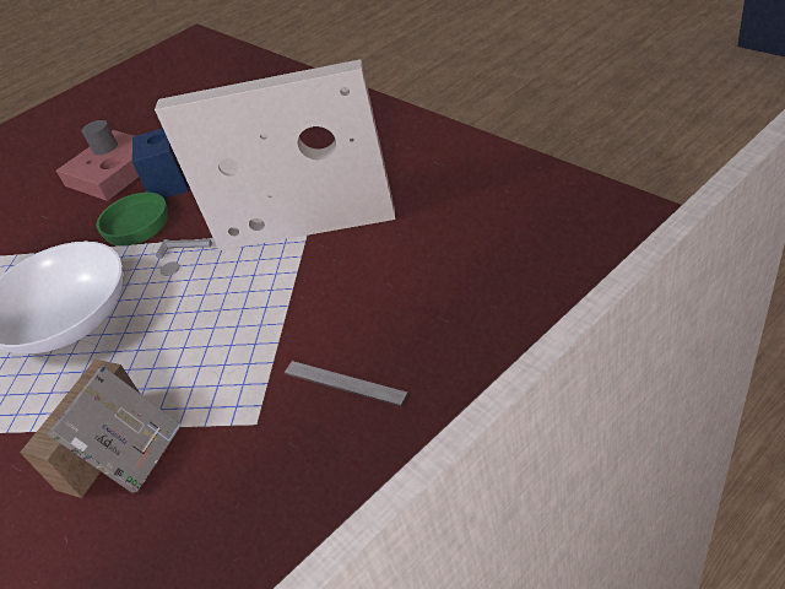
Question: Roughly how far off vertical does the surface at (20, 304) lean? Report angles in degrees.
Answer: 49 degrees

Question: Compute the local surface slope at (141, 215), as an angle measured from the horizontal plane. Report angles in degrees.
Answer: 0 degrees

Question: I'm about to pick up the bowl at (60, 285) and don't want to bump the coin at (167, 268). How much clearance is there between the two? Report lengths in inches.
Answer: 2 inches

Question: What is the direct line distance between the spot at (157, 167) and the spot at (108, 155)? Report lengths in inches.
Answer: 5 inches

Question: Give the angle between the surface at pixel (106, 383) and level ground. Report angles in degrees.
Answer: 54 degrees

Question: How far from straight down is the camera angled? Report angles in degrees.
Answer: 47 degrees

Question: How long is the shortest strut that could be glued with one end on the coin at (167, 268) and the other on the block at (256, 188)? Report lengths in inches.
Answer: 2 inches

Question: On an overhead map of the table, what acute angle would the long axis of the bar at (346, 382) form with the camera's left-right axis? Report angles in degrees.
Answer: 26 degrees

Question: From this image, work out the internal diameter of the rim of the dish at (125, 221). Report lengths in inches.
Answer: 3 inches

